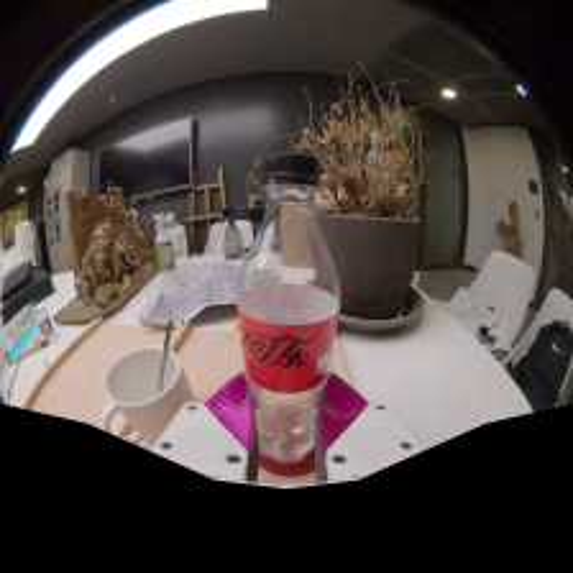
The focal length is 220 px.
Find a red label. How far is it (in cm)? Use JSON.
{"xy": [287, 359], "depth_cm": 9.7}
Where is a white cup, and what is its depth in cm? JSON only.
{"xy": [131, 384], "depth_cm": 18.1}
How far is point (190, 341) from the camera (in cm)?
36.7
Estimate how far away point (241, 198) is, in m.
2.26
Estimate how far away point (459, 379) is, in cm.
23.2
